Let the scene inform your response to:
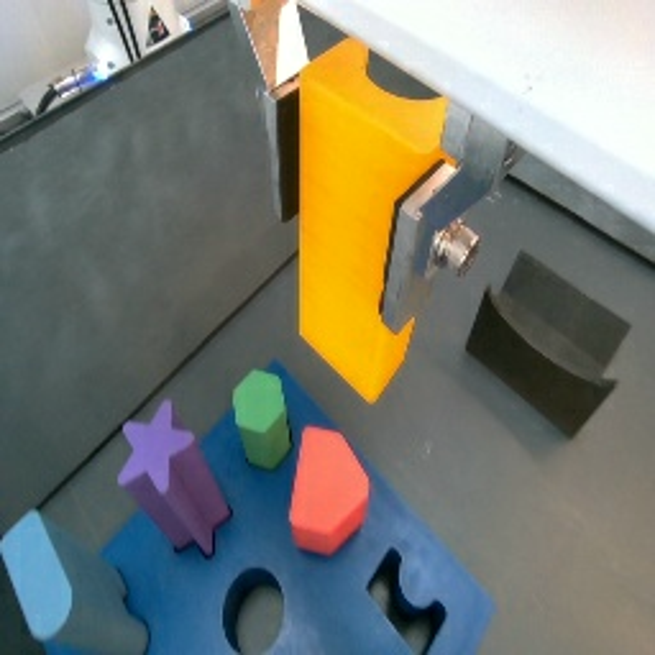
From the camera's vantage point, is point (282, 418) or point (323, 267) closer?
point (323, 267)

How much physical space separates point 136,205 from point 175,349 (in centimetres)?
11.5

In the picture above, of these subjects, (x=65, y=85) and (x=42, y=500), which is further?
(x=65, y=85)

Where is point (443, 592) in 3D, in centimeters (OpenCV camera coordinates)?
(8.8, 13.9, 28.1)

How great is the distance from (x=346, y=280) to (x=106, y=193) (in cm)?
32.4

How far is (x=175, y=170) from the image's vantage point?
0.42 m

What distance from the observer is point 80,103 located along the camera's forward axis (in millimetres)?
410

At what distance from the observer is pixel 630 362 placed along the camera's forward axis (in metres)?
0.42

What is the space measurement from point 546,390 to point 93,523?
1.409 ft

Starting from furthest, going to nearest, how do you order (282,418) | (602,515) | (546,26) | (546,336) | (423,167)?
(546,336)
(602,515)
(282,418)
(423,167)
(546,26)

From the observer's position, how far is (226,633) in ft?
0.91

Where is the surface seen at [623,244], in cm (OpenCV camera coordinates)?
(37.1, -7.9, 48.5)

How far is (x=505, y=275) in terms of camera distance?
480 mm

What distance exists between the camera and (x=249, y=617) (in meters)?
0.32

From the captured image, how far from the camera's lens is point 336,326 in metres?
0.18

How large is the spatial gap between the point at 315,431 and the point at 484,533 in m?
0.18

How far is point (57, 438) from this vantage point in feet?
1.21

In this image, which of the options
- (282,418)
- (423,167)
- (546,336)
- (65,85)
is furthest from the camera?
(65,85)

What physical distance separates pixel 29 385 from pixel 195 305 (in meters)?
0.16

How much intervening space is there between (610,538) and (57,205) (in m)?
0.54

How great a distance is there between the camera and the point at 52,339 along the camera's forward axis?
0.36m

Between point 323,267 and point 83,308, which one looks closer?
point 323,267

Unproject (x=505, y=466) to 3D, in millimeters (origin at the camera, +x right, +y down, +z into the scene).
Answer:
(174, 96, 373)
